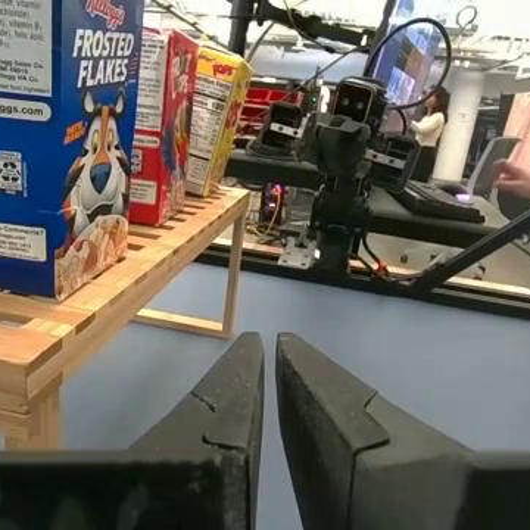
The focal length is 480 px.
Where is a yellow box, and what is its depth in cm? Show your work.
Position in the image: (224, 71)
Edges: (193, 193), (228, 53)
Size in pixels = √((228 − 193)² + (193 − 53)²) = 144 px
Actual size ≈ 11.8 cm
Depth = focal length × actual size ÷ size in pixels = 480 × 11.8 ÷ 144 = 39.3 cm
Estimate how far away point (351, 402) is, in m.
0.071
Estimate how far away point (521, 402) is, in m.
0.477
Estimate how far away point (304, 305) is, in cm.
66.5
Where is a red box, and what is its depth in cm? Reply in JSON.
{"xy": [168, 49], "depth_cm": 28.1}
